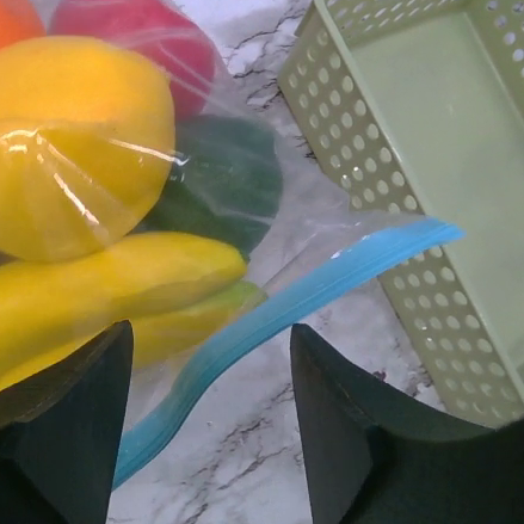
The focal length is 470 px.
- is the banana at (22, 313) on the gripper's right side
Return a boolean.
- False
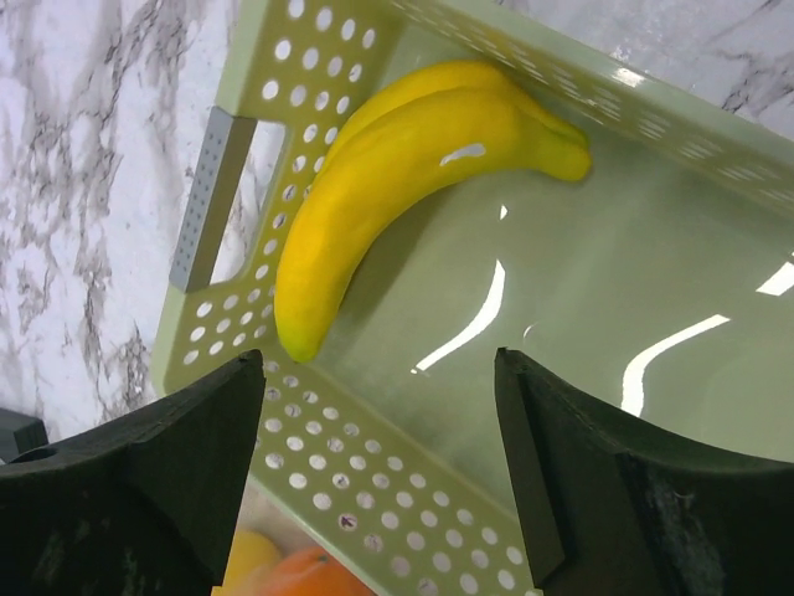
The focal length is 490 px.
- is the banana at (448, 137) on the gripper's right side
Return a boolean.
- True
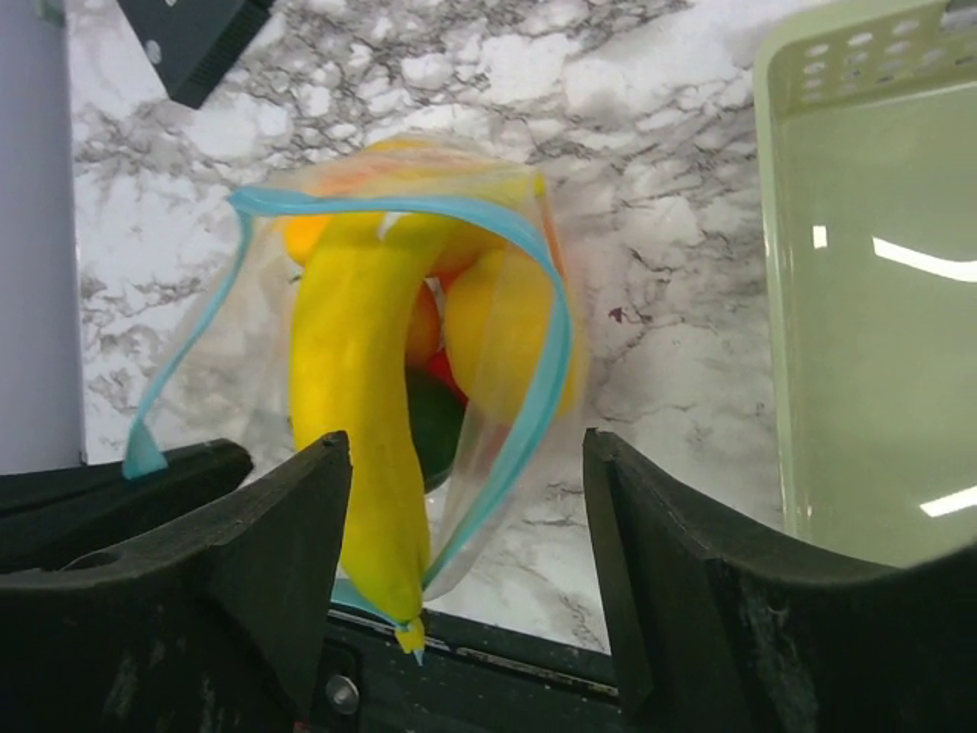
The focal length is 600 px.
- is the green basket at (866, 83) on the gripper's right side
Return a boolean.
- True
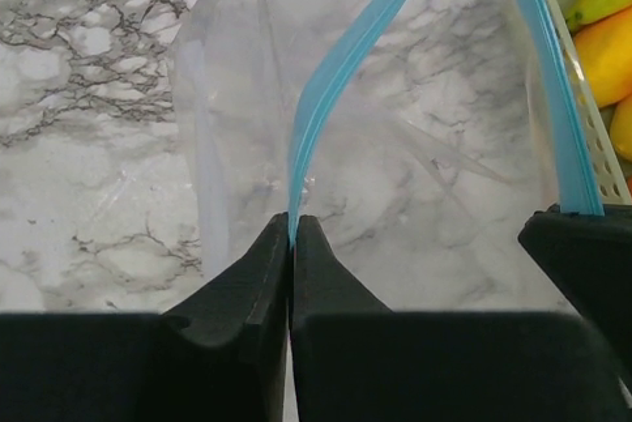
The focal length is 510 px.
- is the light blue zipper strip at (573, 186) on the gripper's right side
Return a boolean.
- True
